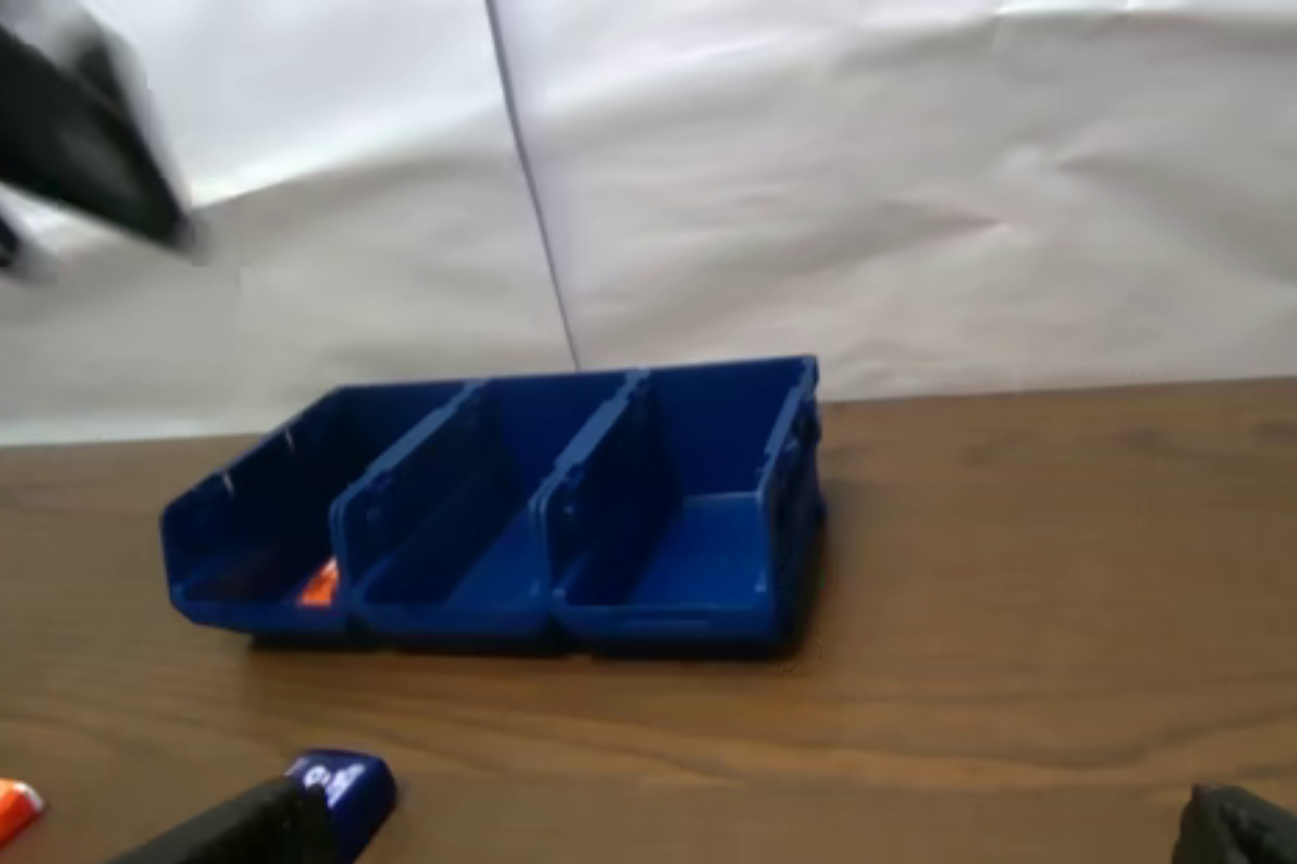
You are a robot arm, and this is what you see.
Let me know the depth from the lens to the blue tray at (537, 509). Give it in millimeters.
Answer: Around 390 mm
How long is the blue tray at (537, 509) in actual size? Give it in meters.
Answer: Around 0.318 m
